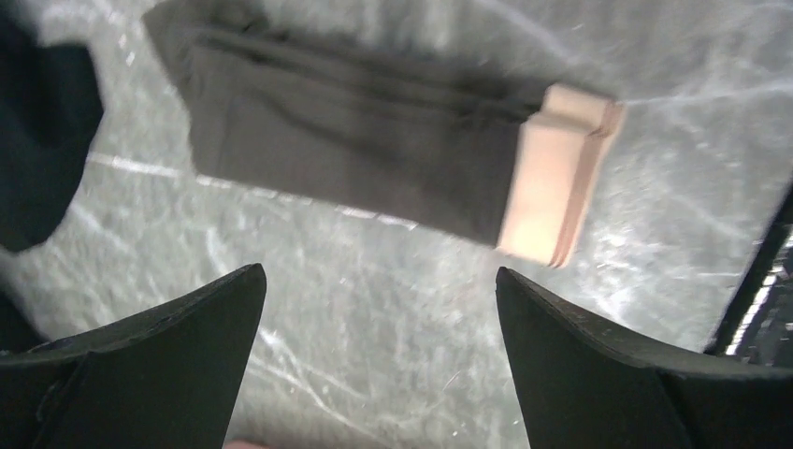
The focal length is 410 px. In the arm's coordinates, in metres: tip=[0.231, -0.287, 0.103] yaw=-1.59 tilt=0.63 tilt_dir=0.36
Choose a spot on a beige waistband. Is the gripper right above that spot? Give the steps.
Beige waistband: pixel (569, 133)
Going straight down, the gripper lands at: (423, 216)
Offset right in the image: about 0.068 m
Offset up in the image: about 0.048 m
Image right, in the arm's axes = (cos(yaw), sin(yaw)) = (cos(-1.59), sin(-1.59)) = (-0.019, -1.000)
Image up, in the arm's axes = (-sin(yaw), cos(yaw)) = (1.000, -0.019)
Move = offset right * image right + offset up * image up = 0.068 * (-0.019, -1.000) + 0.048 * (1.000, -0.019) = (0.047, -0.069) m
Target = tip + move = (0.231, -0.287) + (0.047, -0.069) = (0.278, -0.356) m
Length of the move = sqrt(0.047^2 + (-0.069)^2) = 0.083 m
Lined up (within 0.02 m)? 0.083 >= 0.02, so no
